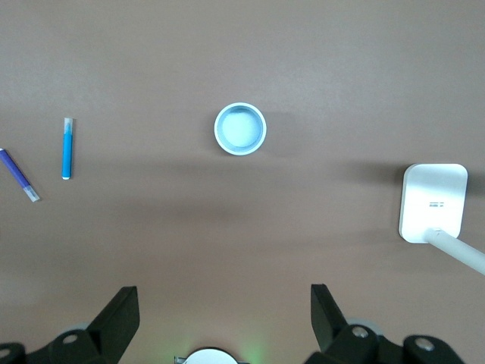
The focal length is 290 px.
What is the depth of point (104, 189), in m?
0.642
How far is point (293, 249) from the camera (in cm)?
64.7
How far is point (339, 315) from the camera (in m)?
0.117
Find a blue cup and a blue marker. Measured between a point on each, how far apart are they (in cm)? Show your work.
Blue cup: pixel (240, 128), depth ≈ 59.5 cm
Blue marker: pixel (67, 148), depth ≈ 61.7 cm
Difference in the image plane ≈ 37.0 cm
Depth difference = 61.7 - 59.5 = 2.2 cm
Distance = √(difference in the image plane² + depth difference²) = √(37.0² + 2.2²) = 37.1 cm
